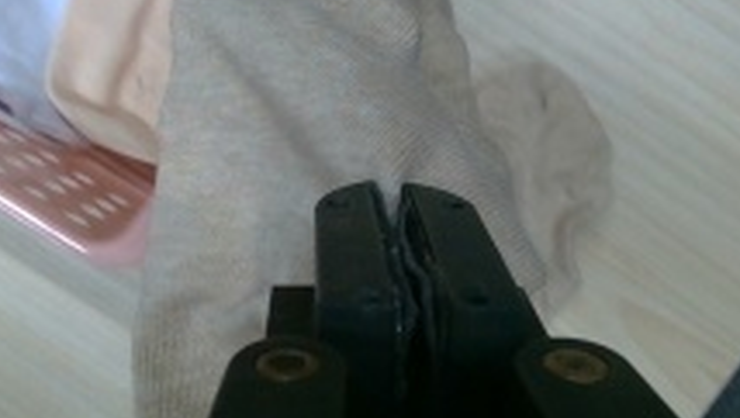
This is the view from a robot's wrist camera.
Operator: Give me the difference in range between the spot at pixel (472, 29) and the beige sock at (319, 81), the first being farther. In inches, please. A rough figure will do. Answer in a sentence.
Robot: The depth gap between the beige sock at (319, 81) and the farther spot at pixel (472, 29) is 6 inches.
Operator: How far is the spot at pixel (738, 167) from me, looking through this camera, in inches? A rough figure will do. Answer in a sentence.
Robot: The spot at pixel (738, 167) is at a depth of 13 inches.
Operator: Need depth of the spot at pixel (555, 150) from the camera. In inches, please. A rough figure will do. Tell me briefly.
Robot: The spot at pixel (555, 150) sits 12 inches from the camera.
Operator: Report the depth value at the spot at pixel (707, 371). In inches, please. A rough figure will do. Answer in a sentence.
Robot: The picture puts the spot at pixel (707, 371) at a depth of 13 inches.
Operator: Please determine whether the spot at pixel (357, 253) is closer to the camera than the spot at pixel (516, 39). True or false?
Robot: True
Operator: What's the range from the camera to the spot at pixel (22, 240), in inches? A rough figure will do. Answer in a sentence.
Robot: From the viewpoint of this photo, the spot at pixel (22, 240) is 12 inches away.
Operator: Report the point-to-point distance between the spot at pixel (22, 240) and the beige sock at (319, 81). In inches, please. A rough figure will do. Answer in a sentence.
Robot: The distance of the spot at pixel (22, 240) from the beige sock at (319, 81) is about 8 inches.
